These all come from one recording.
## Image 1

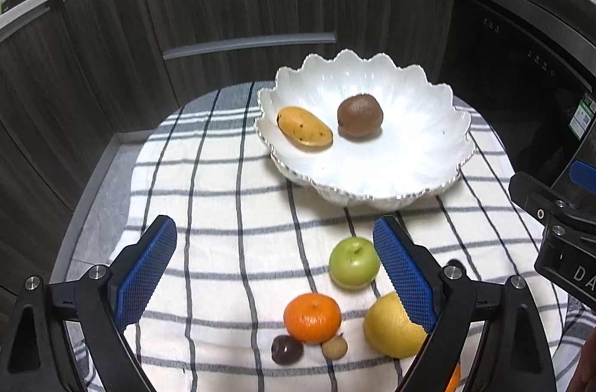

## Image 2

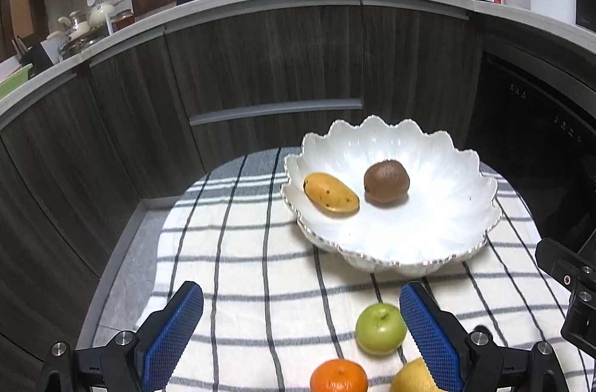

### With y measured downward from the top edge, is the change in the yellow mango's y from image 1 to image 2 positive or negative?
positive

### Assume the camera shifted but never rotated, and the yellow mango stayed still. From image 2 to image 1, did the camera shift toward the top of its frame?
no

